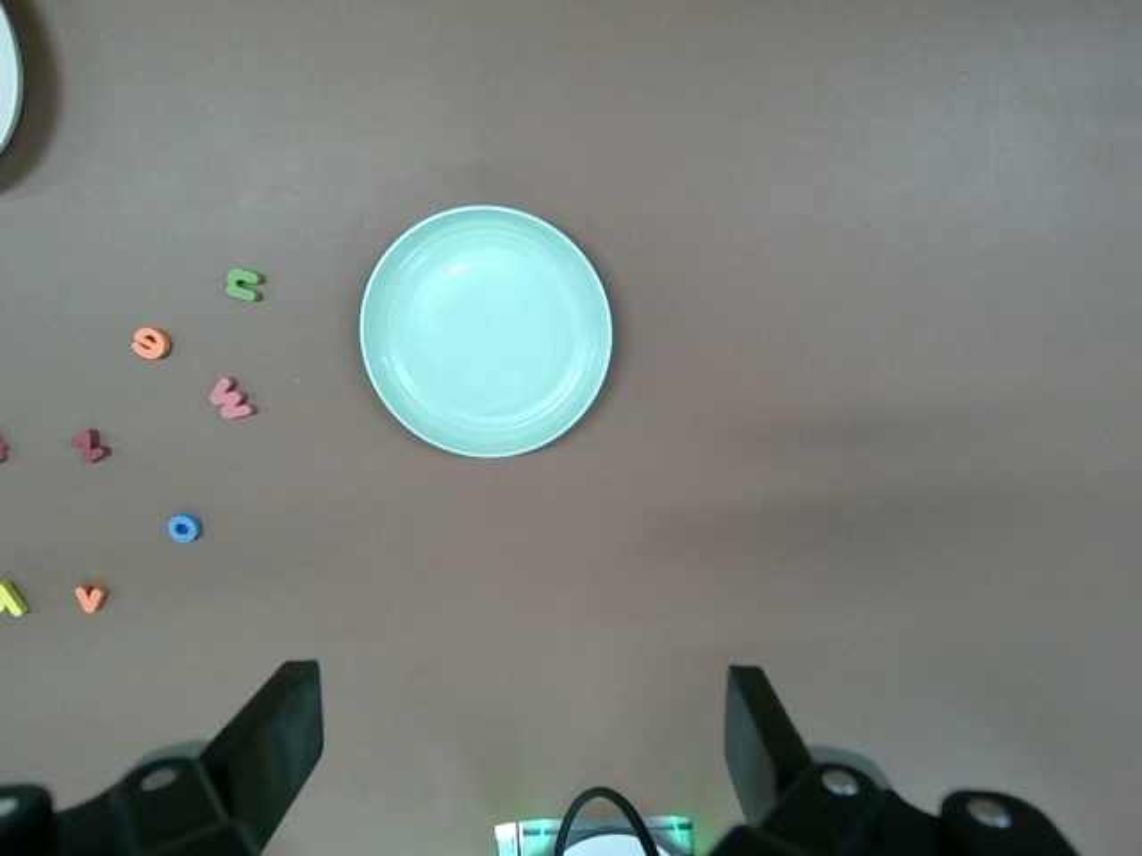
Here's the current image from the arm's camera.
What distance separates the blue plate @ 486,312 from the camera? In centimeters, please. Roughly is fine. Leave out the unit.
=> 56
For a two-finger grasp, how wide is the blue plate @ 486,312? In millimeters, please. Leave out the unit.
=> 198
